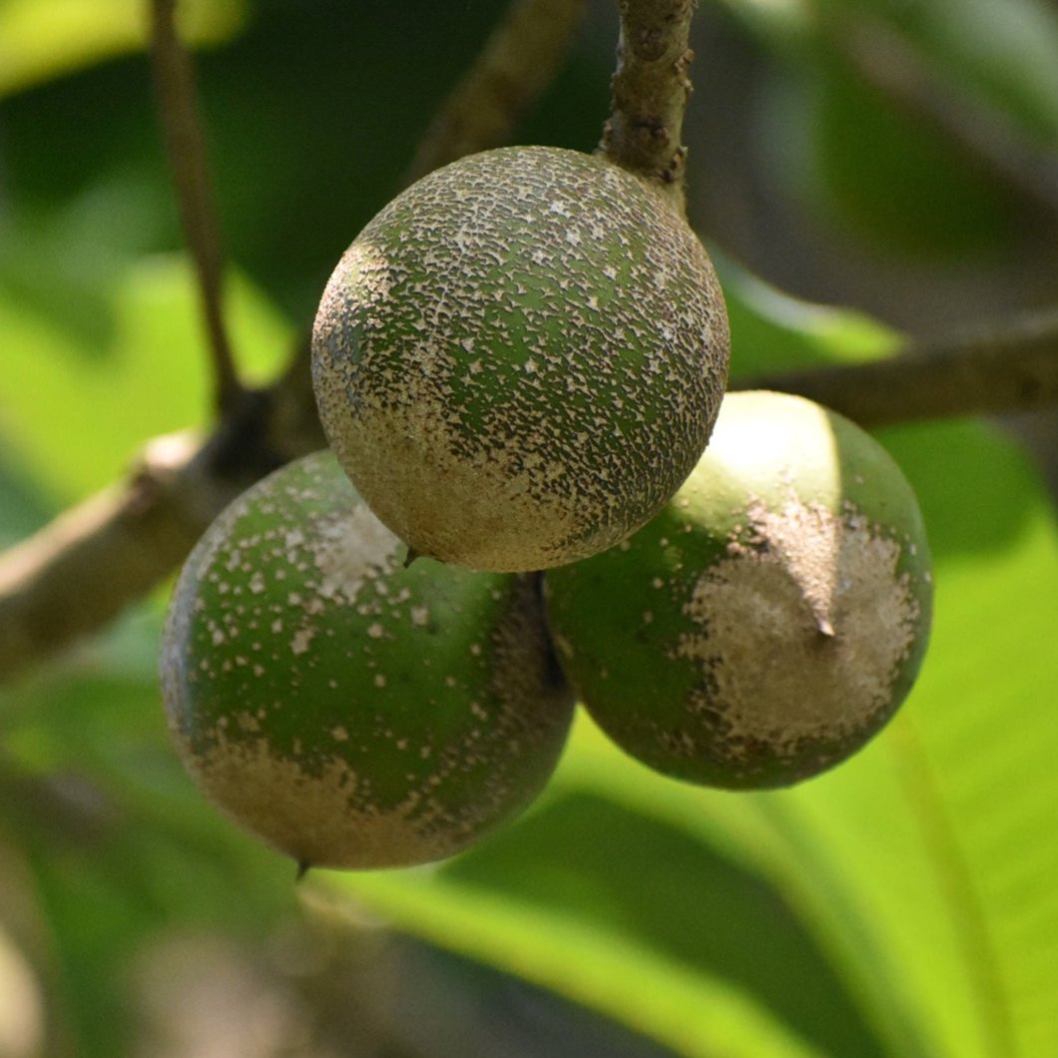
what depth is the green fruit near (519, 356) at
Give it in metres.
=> Around 0.338 m.
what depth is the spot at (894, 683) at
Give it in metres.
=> Around 0.402 m.
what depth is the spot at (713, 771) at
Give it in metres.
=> Around 0.400 m.
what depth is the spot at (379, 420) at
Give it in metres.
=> Around 0.339 m.
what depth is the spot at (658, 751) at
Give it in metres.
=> Around 0.403 m.
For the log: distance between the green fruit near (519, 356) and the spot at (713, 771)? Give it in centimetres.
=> Roughly 9.4 cm in a straight line.
